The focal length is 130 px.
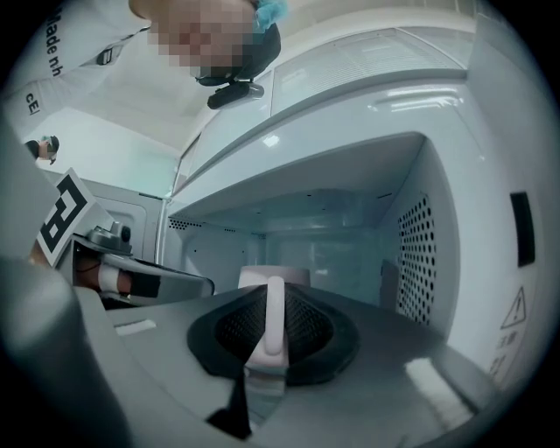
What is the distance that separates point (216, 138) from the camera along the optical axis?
107.3cm

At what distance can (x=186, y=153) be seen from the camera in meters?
2.010

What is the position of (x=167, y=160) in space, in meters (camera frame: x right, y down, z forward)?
(-2.154, -1.184, 1.931)

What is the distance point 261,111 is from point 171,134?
2.642 m

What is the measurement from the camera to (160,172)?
1.839 m

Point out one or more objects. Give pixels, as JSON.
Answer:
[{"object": "microwave", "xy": [417, 254]}, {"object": "cup", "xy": [275, 279]}]

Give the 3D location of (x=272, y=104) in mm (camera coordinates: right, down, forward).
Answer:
(-48, -726, 653)

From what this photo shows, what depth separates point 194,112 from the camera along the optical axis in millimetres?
2198

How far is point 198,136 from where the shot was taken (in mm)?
1696

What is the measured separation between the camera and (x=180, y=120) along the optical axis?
6.775 ft

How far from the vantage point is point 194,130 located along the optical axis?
1.845 metres

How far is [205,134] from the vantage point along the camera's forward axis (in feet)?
4.536
